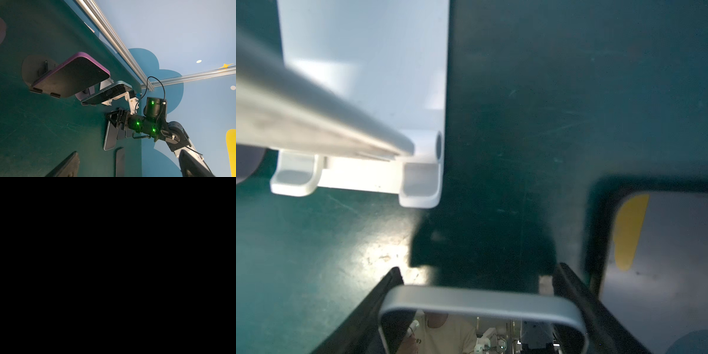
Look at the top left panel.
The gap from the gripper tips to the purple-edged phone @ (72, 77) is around 15.4 centimetres.
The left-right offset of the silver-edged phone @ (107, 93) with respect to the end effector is 5.5 centimetres to the left.
